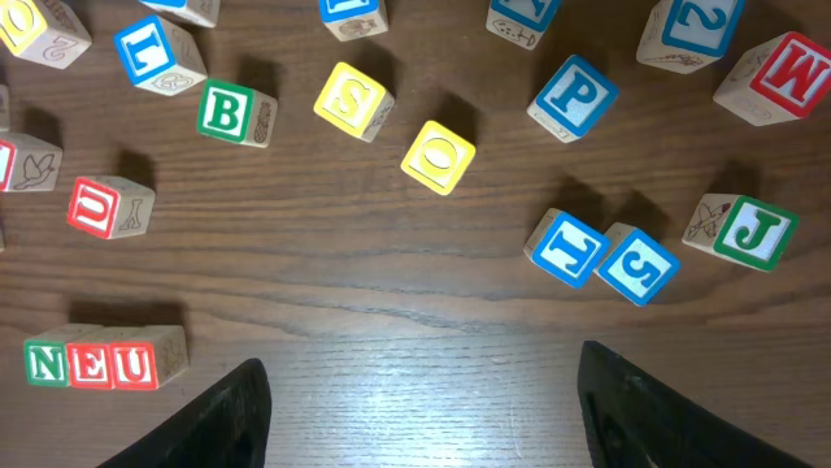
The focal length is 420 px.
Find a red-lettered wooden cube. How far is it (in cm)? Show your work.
Pixel: (148, 356)
Endpoints: (145, 327), (153, 388)
Span in pixels = sqrt((153 - 145)**2 + (388 - 327)**2) = 62 px
Physical span ~ 4.0 cm
Distance from the camera = focal length * physical span / span in pixels = 420 * 4.0 / 62 = 27.1 cm
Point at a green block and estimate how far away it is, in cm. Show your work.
Pixel: (760, 226)
Endpoints: (726, 220), (785, 246)
Span in pixels = sqrt((785 - 726)**2 + (246 - 220)**2) = 64 px
Physical span ~ 3.0 cm
Distance from the camera = focal length * physical span / span in pixels = 420 * 3.0 / 64 = 19.7 cm
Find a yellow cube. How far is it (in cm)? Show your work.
Pixel: (439, 155)
Endpoints: (413, 143), (463, 174)
Span in pixels = sqrt((463 - 413)**2 + (174 - 143)**2) = 59 px
Physical span ~ 3.0 cm
Distance from the camera = focal length * physical span / span in pixels = 420 * 3.0 / 59 = 21.4 cm
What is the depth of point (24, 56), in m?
0.245
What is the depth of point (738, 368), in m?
0.238
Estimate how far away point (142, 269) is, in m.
0.281
